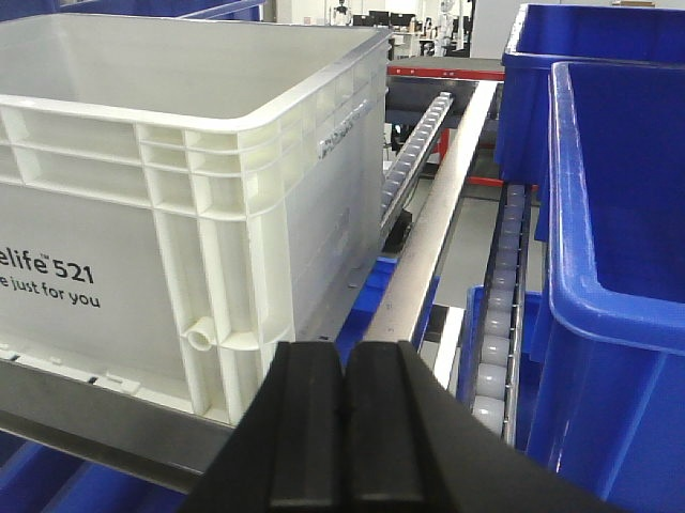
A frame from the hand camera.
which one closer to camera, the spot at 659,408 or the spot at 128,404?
The spot at 659,408

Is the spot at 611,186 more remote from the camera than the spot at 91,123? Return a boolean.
True

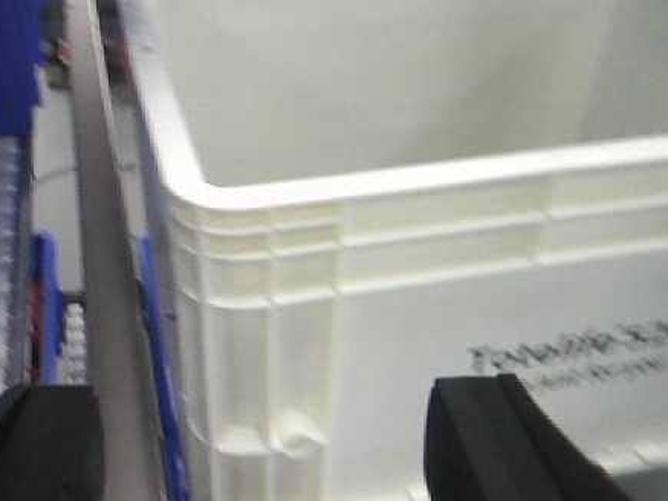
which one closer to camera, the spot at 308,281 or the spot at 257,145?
The spot at 308,281

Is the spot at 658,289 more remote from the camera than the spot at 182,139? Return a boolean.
True

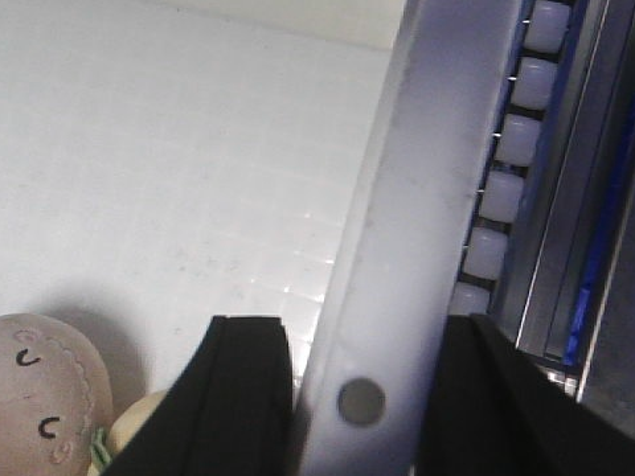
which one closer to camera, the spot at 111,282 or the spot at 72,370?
The spot at 72,370

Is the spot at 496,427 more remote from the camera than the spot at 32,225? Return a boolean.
False

